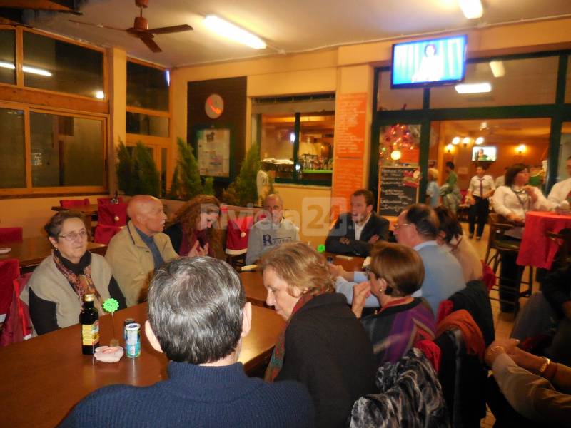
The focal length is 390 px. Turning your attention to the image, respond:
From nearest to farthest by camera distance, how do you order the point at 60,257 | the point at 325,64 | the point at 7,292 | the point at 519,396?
the point at 519,396, the point at 60,257, the point at 7,292, the point at 325,64

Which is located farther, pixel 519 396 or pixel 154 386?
pixel 519 396

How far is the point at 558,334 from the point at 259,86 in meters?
6.97

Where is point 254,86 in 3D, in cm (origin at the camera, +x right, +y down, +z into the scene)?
(-64, -263, 802)

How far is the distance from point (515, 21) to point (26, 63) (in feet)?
26.2

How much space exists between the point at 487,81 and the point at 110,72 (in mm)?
7116

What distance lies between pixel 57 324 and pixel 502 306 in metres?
4.70

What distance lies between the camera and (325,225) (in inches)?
291

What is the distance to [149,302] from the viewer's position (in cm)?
97

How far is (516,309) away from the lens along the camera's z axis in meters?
4.42

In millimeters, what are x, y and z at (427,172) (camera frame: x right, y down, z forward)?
(2451, -706, 6672)

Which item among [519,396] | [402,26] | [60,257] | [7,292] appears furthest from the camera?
[402,26]

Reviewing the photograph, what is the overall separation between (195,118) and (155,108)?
1.08 metres

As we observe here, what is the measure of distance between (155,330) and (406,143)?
6.46m

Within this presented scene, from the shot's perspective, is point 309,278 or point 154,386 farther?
point 309,278

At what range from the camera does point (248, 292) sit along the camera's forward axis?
8.56 feet

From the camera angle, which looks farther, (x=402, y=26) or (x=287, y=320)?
(x=402, y=26)

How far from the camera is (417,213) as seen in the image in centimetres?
278

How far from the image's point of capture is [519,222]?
4.70 metres

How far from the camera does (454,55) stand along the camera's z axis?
5.62 meters

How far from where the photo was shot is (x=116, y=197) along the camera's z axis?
23.9ft

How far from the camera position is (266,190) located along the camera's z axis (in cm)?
732

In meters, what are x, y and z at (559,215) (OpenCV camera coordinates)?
(3.00, 0.01, 4.24)
